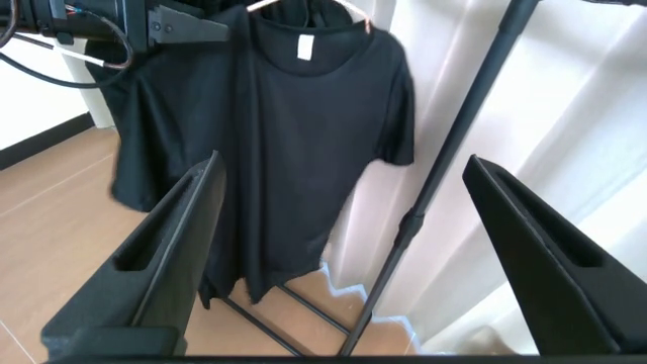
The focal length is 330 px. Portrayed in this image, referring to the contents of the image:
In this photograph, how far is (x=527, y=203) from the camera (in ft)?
0.355

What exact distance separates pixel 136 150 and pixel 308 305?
0.999 metres

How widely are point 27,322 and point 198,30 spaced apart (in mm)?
1307

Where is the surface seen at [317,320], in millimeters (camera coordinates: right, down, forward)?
(-17, 522, 1241)

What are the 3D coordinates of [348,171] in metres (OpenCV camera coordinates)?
(0.053, -0.023, 0.667)

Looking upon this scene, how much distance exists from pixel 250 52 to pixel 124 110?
18.7 cm

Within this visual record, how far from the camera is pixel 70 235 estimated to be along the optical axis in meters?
1.320

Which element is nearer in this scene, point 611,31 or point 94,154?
point 611,31

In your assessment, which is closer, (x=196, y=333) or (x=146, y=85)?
(x=146, y=85)

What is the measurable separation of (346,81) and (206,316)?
1.057 meters

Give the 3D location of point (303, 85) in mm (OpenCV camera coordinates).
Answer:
(-29, -153, 512)

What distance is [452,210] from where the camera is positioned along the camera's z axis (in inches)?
30.09

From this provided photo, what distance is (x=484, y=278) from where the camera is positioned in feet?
2.683

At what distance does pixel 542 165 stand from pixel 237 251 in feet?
2.008

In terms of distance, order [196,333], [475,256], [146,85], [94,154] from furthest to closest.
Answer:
1. [94,154]
2. [196,333]
3. [475,256]
4. [146,85]

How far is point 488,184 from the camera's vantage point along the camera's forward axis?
124 millimetres

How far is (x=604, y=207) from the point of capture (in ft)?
1.782

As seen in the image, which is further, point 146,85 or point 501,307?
point 501,307

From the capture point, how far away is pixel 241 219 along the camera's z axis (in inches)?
24.91

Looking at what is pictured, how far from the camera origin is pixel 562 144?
55.1 cm

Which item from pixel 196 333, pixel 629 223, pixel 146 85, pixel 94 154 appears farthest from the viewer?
pixel 94 154

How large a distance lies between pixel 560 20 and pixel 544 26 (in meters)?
0.019

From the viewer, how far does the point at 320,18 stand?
1.715ft
